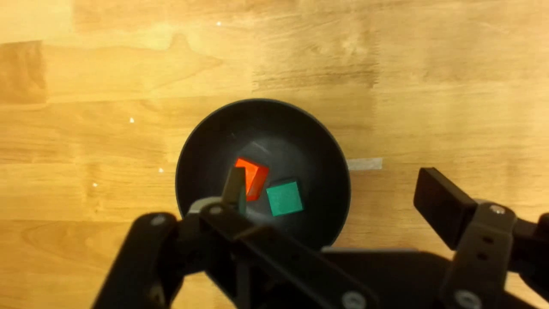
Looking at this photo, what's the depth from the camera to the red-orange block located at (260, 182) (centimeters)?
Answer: 34.9 centimeters
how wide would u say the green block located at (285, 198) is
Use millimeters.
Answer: 34 millimeters
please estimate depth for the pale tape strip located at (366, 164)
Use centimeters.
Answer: 34.5 centimeters
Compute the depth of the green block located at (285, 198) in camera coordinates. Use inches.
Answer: 13.3 inches
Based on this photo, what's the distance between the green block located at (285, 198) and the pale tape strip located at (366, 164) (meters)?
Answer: 0.096 meters
